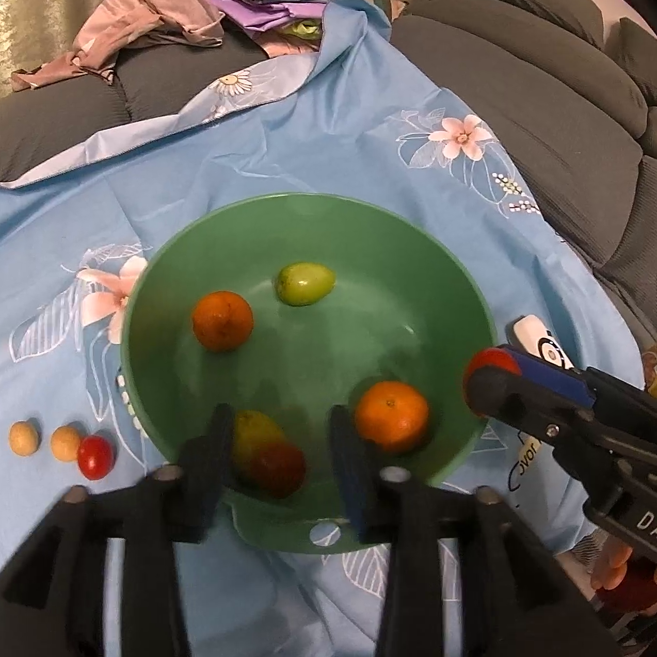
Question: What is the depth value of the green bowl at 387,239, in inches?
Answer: 8.5 inches

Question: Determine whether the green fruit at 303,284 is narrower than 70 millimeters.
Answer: Yes

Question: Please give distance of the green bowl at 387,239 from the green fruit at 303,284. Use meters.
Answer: 0.071 meters

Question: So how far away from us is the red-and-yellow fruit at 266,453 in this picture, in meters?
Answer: 0.150 meters

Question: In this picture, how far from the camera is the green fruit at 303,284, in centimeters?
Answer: 23.3 centimeters

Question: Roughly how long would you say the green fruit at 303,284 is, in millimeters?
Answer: 46 millimeters

